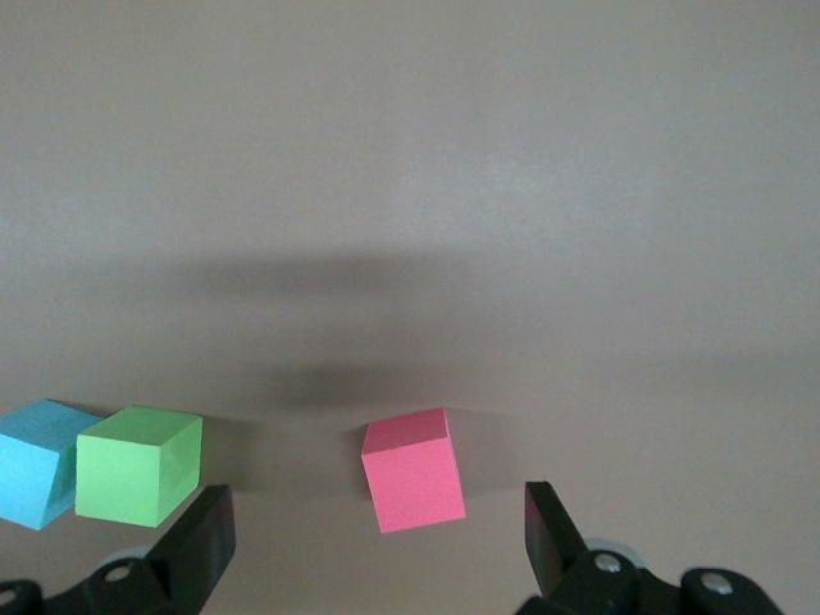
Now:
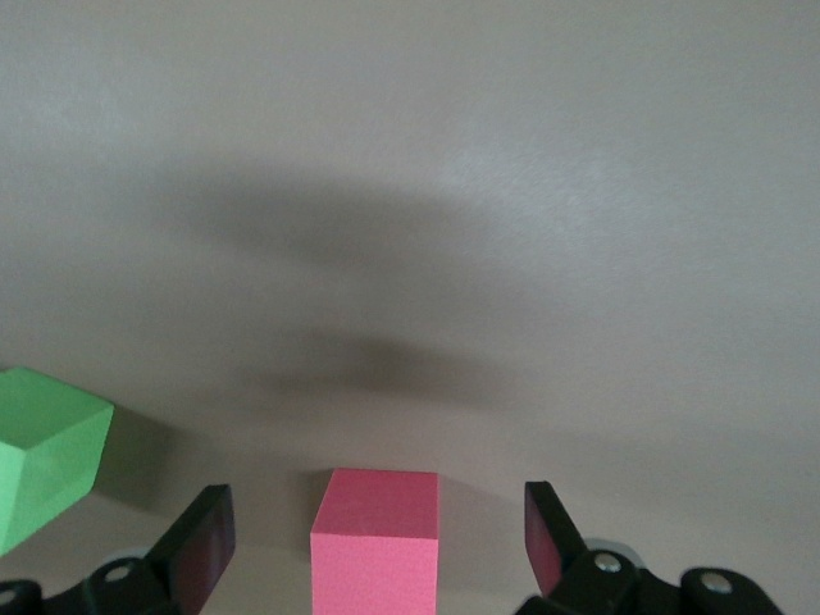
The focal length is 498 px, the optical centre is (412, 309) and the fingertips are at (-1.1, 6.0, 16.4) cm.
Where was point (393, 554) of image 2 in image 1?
[420, 454]
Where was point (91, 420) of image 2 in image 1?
[190, 428]
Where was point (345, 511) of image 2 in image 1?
[382, 440]
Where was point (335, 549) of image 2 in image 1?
[380, 462]
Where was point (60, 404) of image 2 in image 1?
[168, 419]
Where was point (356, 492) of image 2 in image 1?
[387, 430]
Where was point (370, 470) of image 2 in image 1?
[395, 417]
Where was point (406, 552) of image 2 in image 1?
[429, 451]
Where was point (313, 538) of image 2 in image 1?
[364, 458]
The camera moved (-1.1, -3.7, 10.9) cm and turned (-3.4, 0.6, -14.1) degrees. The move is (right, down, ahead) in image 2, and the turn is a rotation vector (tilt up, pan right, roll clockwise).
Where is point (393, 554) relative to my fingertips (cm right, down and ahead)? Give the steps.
Match in image 1: (420, 454)
Lens distortion: small
Without the rotation = (420, 454) rotated by (3.4, -0.6, 14.1) degrees = (383, 420)
Disparity in y = 420 - 554 = -134 px
Pixels from centre = 420 - 309 = 111 px
Depth = (focal length * move down - pixels from centre * move ahead) / disparity = (498 * (-3.7) - 111 * 10.9) / (-134) = (-1842.6 - 1209.9) / (-134) = -3052.5 / (-134) = 22.8 cm
Right of the camera = (x - centre x) * depth / focal length = (393 - 412) * 22.8 / 498 = -0.9 cm
Down from the camera = (y - centre y) * depth / focal length = (554 - 309) * 22.8 / 498 = 11.2 cm
Offset = (right, down, depth) - fingertips = (-0.9, 11.2, 22.8) - (-1.1, 6.0, 16.4) = (0.2, 5.2, 6.4) cm
Is that point where the fingertips would close? no
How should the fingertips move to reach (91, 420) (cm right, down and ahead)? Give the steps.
Match in image 1: (190, 428)
Lens distortion: small
Without the rotation = (190, 428) rotated by (3.4, -0.6, 14.1) degrees = (167, 340)
Disparity in y = 340 - 420 = -80 px
Pixels from centre = 340 - 309 = 31 px
Depth = (focal length * move down - pixels from centre * move ahead) / disparity = (498 * (-3.7) - 31 * 10.9) / (-80) = (-1842.6 - 337.9) / (-80) = -2180.5 / (-80) = 27.3 cm
Right of the camera: about -17.9 cm
Down from the camera: about 6.2 cm
Offset = (right, down, depth) - fingertips = (-17.9, 6.2, 27.3) - (-1.1, 6.0, 16.4) = (-16.8, 0.2, 10.9) cm
Is that point where the fingertips would close? no
